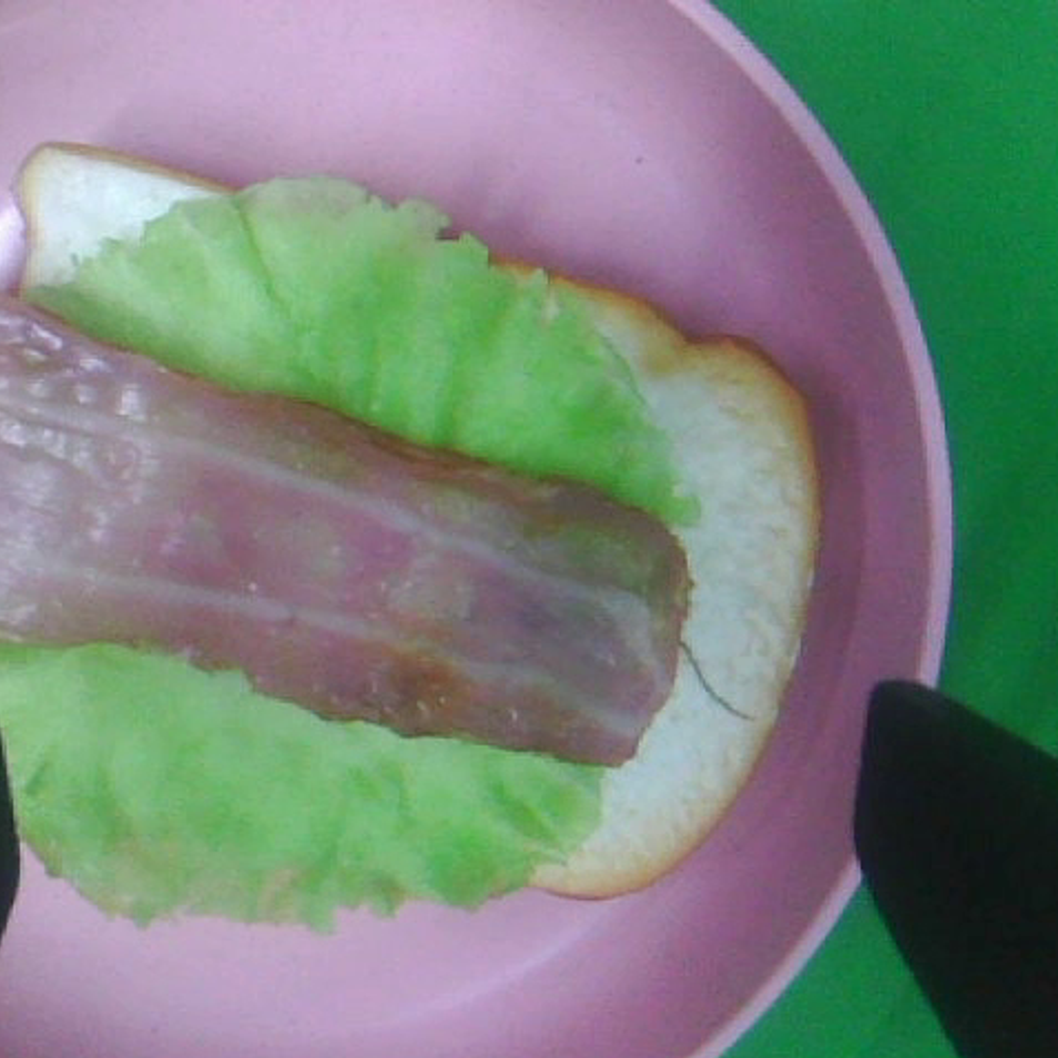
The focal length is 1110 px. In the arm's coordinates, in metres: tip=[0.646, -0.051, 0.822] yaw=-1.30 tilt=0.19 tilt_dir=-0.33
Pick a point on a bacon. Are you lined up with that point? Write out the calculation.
Bacon: at (1, 475)
Going straight down, the gripper lands at: (375, 630)
Offset right in the picture ≈ -0.053 m
Offset up in the picture ≈ 0.024 m
Picture right, in the arm's axes = (cos(yaw), sin(yaw)) = (cos(-1.30), sin(-1.30)) = (0.267, -0.964)
Picture up, in the arm's axes = (-sin(yaw), cos(yaw)) = (0.964, 0.267)
Move = offset right · picture right + offset up · picture up = -0.053 · (0.267, -0.964) + 0.024 · (0.964, 0.267) = (0.009, 0.057) m
Goal = tip + move = (0.646, -0.051) + (0.009, 0.057) = (0.655, 0.006) m
Length of the move = √(0.009² + 0.057²) = 0.058 m
Lined up (within 0.02 m)? 0.058 ≥ 0.02, so no
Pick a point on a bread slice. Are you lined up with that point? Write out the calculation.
Bread slice: at (730, 411)
Going straight down, the gripper lands at: (375, 630)
Offset right in the picture ≈ 0.057 m
Offset up in the picture ≈ 0.032 m
Picture right, in the arm's axes = (cos(yaw), sin(yaw)) = (cos(-1.30), sin(-1.30)) = (0.267, -0.964)
Picture up, in the arm's axes = (-sin(yaw), cos(yaw)) = (0.964, 0.267)
Move = offset right · picture right + offset up · picture up = 0.057 · (0.267, -0.964) + 0.032 · (0.964, 0.267) = (0.046, -0.046) m
Goal = tip + move = (0.646, -0.051) + (0.046, -0.046) = (0.692, -0.097) m
Length of the move = √(0.046² + (-0.046)²) = 0.065 m
Lined up (within 0.02 m)? 0.065 ≥ 0.02, so no
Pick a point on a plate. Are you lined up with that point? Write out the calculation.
Plate: at (622, 145)
Going straight down, the gripper lands at: (375, 630)
Offset right in the picture ≈ 0.042 m
Offset up in the picture ≈ 0.073 m
Picture right, in the arm's axes = (cos(yaw), sin(yaw)) = (cos(-1.30), sin(-1.30)) = (0.267, -0.964)
Picture up, in the arm's axes = (-sin(yaw), cos(yaw)) = (0.964, 0.267)
Move = offset right · picture right + offset up · picture up = 0.042 · (0.267, -0.964) + 0.073 · (0.964, 0.267) = (0.082, -0.021) m
Goal = tip + move = (0.646, -0.051) + (0.082, -0.021) = (0.728, -0.072) m
Length of the move = √(0.082² + (-0.021)²) = 0.085 m
Lined up (within 0.02 m)? 0.085 ≥ 0.02, so no
